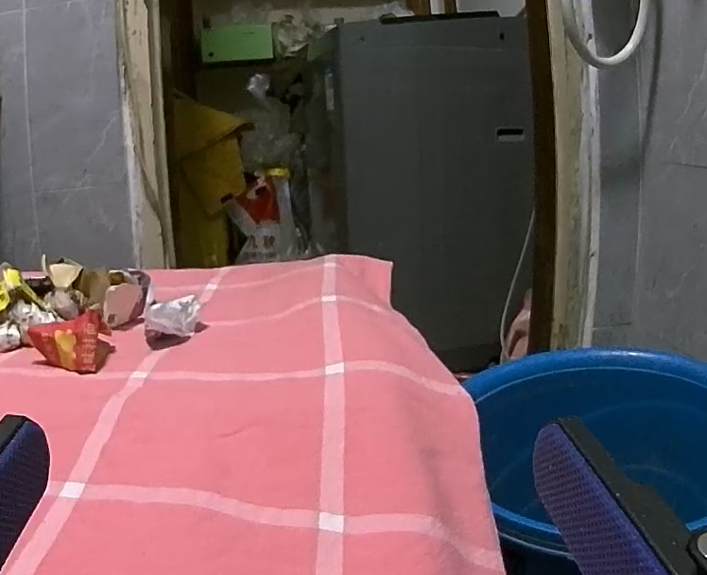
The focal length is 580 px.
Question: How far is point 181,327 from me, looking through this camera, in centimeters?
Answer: 36.7

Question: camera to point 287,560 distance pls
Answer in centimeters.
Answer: 19.0

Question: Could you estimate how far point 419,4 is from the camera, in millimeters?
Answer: 1941

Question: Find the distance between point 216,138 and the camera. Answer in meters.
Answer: 1.707

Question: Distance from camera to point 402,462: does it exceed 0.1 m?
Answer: yes

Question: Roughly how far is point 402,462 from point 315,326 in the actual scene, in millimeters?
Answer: 131

